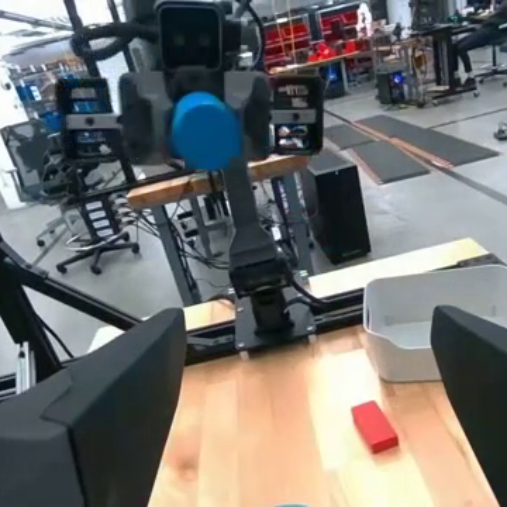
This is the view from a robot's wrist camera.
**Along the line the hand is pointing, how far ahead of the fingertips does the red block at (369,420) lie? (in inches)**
12.2

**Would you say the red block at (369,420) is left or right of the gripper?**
right

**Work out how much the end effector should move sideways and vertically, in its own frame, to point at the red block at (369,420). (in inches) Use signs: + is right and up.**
[3.8, -11.9]

